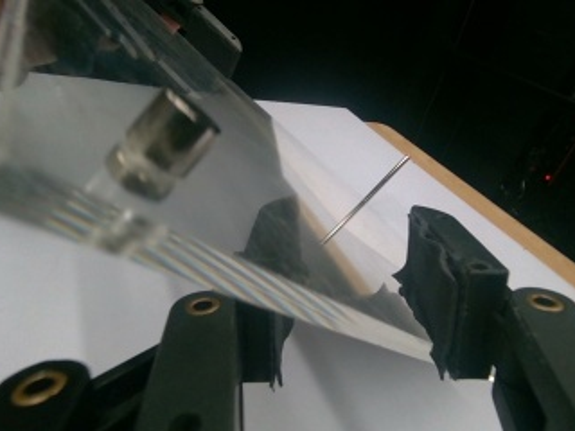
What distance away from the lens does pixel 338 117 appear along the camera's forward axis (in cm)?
64.0

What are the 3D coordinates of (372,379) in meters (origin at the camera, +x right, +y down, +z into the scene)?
(0.053, 0.101, 0.237)

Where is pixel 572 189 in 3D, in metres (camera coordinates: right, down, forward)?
(1.300, -0.119, 1.687)

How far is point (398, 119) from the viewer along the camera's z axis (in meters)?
1.513

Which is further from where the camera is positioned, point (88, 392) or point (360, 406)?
point (360, 406)

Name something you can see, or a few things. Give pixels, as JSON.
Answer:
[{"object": "short metal post", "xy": [162, 144]}]

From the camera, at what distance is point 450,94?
1.550 meters

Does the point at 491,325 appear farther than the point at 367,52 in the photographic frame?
No

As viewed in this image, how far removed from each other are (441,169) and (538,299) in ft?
1.951

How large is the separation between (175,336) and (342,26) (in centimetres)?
132.5

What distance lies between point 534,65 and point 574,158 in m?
0.638

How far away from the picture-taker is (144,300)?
248 millimetres

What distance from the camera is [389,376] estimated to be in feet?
0.791

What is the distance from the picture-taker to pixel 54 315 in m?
0.227

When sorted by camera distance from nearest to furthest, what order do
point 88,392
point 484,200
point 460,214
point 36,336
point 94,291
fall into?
point 88,392
point 36,336
point 94,291
point 460,214
point 484,200

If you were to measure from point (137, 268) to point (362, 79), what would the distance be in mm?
1258

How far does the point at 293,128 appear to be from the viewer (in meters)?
0.548

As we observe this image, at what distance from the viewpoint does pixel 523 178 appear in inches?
69.37
